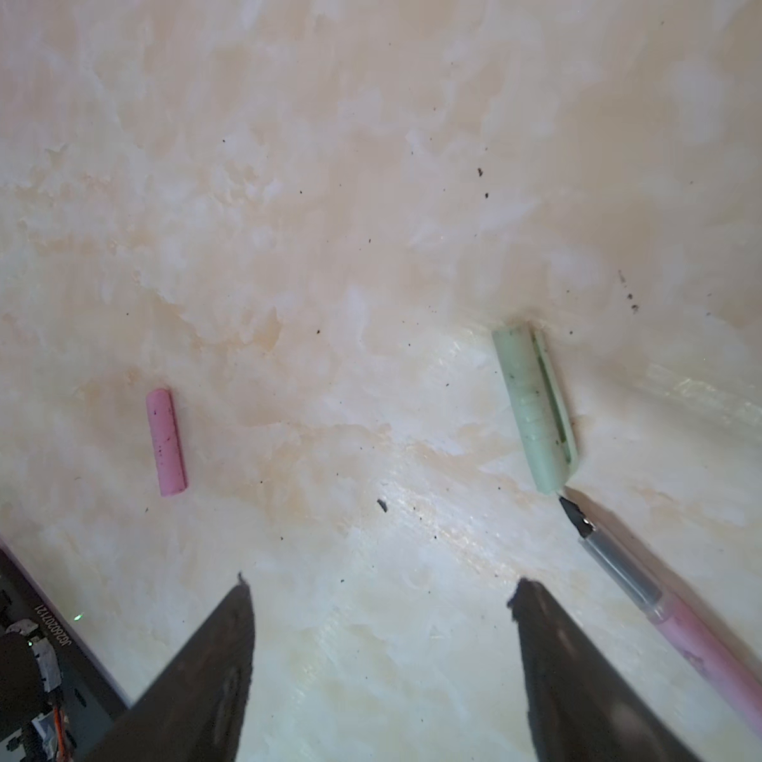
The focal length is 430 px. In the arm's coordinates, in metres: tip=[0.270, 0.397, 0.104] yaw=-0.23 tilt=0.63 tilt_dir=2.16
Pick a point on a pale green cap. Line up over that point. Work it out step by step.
Pale green cap: at (537, 409)
Spot straight below the gripper: (482, 484)
Offset right in the image ≈ 0.022 m
Offset up in the image ≈ 0.032 m
Image right, in the arm's axes = (cos(yaw), sin(yaw)) = (cos(-0.23), sin(-0.23)) = (0.974, -0.228)
Image up, in the arm's axes = (-sin(yaw), cos(yaw)) = (0.228, 0.974)
Move = offset right × image right + offset up × image up = 0.022 × (0.974, -0.228) + 0.032 × (0.228, 0.974) = (0.029, 0.026) m
New position = tip + move = (0.270, 0.397) + (0.029, 0.026) = (0.299, 0.423) m
Length of the move = √(0.029² + 0.026²) = 0.039 m
Lined up to begin with (within 0.02 m)? 0.039 ≥ 0.02, so no
